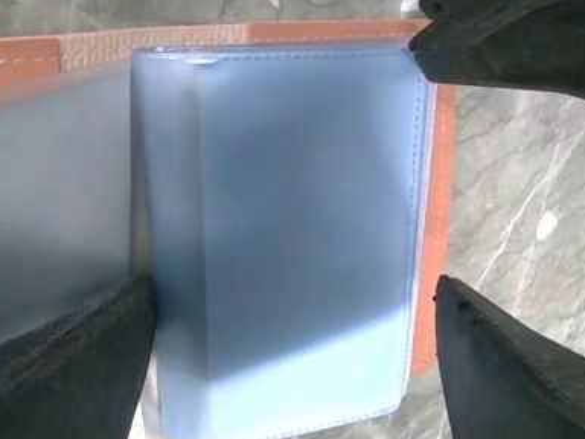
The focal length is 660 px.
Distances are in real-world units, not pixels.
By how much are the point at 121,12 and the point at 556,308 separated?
182 millimetres

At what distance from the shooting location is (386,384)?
17.2 centimetres

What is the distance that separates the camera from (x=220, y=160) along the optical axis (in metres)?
0.136

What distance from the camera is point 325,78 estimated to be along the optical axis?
13.8 centimetres

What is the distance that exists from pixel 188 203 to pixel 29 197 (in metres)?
0.032

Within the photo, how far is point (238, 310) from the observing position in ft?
0.488

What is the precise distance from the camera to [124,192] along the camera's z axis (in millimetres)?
143

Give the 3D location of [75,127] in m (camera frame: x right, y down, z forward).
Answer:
(-0.044, -0.019, 0.135)

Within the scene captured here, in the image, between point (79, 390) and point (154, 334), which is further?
point (154, 334)

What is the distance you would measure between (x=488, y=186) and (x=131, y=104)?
112 mm

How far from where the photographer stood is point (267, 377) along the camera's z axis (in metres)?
0.158

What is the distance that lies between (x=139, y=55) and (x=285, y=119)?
3.2 centimetres

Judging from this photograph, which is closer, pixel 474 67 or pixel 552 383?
pixel 552 383

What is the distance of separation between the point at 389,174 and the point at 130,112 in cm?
5.9

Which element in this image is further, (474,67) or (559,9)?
(474,67)

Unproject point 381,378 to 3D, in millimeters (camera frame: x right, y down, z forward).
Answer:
(23, 41, 171)

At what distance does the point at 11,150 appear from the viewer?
131 mm

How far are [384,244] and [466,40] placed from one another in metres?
0.056

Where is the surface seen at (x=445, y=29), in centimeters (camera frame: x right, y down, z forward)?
(2.8, -3.5, 12.0)

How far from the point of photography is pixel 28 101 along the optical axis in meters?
0.129

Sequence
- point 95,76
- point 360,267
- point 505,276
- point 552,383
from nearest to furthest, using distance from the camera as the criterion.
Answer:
point 552,383
point 95,76
point 360,267
point 505,276

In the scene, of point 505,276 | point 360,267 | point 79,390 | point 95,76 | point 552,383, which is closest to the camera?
point 552,383

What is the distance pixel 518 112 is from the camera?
194mm
